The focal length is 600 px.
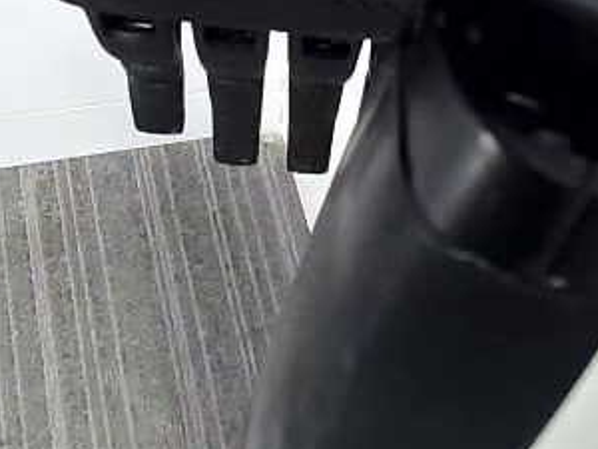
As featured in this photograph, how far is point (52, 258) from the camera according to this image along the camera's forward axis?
0.683 m

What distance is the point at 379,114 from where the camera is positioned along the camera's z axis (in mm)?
59

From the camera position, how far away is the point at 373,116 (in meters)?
0.061

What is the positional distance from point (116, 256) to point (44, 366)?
0.425ft

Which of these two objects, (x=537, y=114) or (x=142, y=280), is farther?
(x=142, y=280)

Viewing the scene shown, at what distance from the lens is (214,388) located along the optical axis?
666 millimetres

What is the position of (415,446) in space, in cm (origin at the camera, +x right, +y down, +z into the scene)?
(1.3, 2.5, 7.0)

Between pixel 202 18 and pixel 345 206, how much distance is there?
0.038m

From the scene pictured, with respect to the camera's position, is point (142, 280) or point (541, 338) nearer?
point (541, 338)

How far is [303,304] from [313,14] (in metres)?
0.035

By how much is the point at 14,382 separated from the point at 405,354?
26.14 inches

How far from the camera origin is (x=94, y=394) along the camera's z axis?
2.135 feet

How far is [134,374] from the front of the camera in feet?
2.172

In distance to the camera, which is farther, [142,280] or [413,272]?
[142,280]

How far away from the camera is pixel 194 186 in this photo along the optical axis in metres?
0.737

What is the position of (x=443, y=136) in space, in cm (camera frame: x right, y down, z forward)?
(1.3, -0.8, 5.1)

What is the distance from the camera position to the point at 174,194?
2.397 feet

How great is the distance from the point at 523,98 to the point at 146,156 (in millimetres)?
721

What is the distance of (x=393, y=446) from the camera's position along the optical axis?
7.1 cm

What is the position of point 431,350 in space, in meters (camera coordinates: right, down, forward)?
(0.013, 0.012, 0.060)

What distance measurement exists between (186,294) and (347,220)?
651 millimetres
